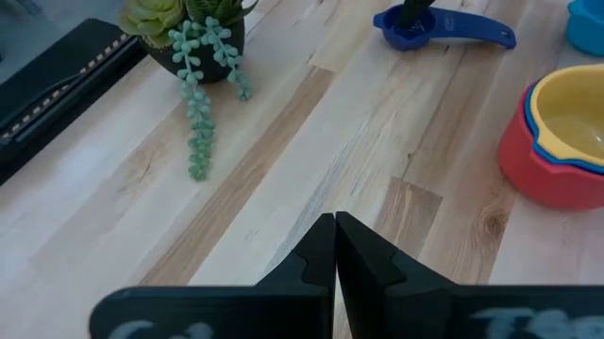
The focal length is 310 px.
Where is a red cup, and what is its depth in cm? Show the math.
Position in the image: (547, 179)
Opposite edges: (509, 124), (584, 209)
Apparent span = sqrt((584 - 509)**2 + (209 - 124)**2) = 113 px
Physical span ~ 6.9 cm
Depth = focal length * physical span / apparent span = 310 * 6.9 / 113 = 18.9 cm
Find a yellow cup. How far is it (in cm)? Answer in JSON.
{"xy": [576, 123], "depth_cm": 21.9}
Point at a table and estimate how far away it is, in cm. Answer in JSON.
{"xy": [462, 89], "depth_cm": 27.3}
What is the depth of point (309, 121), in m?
0.28
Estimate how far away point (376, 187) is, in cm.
23.7
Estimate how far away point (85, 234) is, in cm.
25.2
